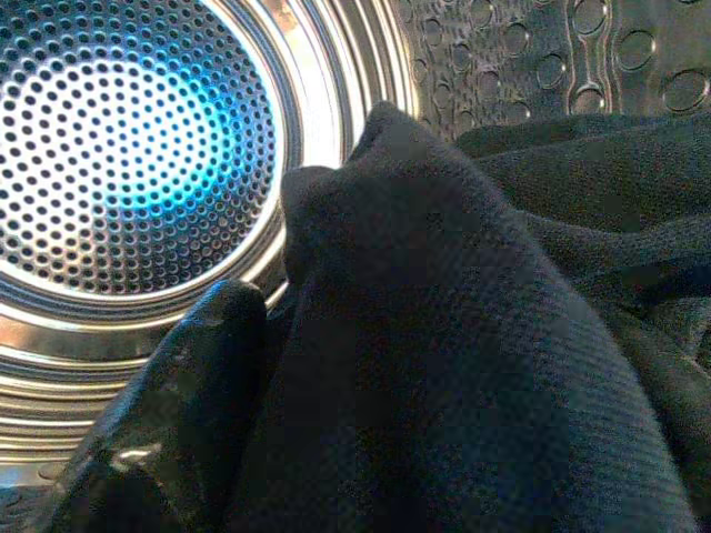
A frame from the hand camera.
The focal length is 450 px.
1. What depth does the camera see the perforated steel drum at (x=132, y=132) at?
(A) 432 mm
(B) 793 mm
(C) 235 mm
(A)
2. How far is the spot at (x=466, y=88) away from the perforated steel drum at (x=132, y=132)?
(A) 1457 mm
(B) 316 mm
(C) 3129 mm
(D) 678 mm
(B)
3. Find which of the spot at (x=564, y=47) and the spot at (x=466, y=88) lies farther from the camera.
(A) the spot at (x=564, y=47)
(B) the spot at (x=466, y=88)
(B)
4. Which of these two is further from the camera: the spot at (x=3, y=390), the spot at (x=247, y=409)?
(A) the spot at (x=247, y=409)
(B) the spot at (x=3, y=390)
(B)
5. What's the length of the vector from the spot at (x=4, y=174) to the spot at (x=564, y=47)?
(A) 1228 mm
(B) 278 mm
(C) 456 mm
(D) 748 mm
(C)
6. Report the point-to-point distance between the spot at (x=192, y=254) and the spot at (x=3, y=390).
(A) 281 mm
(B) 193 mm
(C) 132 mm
(B)
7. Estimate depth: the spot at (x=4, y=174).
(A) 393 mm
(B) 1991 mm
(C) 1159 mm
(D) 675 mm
(A)
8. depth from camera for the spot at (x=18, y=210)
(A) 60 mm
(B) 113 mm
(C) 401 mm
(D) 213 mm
(C)
